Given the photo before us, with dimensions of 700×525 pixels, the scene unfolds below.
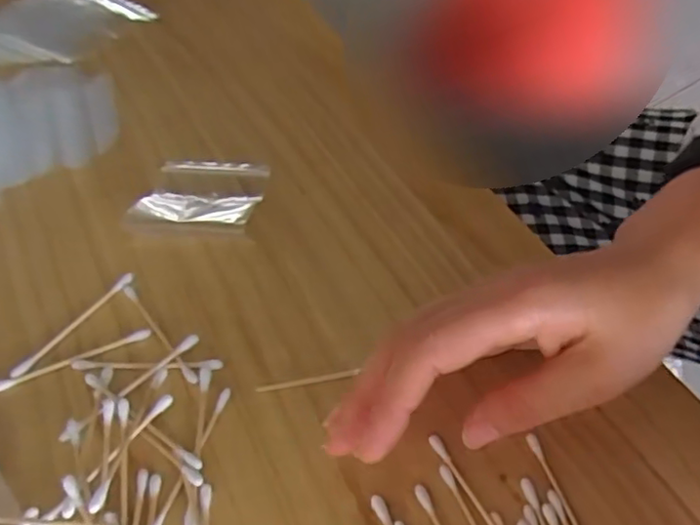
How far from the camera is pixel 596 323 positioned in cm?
21.5

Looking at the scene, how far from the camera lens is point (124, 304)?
0.305 metres

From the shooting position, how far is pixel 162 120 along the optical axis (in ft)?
1.299

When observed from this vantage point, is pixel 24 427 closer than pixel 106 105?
Yes

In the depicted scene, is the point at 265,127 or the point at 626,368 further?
the point at 265,127

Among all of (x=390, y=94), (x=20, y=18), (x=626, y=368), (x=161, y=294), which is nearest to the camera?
(x=626, y=368)

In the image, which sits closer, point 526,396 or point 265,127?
point 526,396

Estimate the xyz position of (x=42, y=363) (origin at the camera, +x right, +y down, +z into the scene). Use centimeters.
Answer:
(-14.7, 4.8, 28.8)

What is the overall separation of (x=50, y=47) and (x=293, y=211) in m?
0.248

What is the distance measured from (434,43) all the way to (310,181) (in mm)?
1000

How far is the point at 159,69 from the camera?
0.433 metres

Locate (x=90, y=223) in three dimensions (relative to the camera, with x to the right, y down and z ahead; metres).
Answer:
(-0.147, -0.022, 0.342)

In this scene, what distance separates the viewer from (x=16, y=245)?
33.8 centimetres

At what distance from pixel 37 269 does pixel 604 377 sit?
287 mm

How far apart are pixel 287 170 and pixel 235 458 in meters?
0.175

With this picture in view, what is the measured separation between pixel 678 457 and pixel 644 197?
0.565 ft

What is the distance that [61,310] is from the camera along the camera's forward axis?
30.9 centimetres

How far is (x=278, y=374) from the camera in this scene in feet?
0.921

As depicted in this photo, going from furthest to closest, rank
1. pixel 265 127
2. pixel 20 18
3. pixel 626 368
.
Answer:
pixel 20 18 > pixel 265 127 > pixel 626 368

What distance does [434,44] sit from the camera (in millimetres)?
1250

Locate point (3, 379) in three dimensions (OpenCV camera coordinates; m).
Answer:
(-0.163, 0.055, 0.283)

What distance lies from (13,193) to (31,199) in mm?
14

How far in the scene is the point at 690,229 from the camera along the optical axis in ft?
0.802
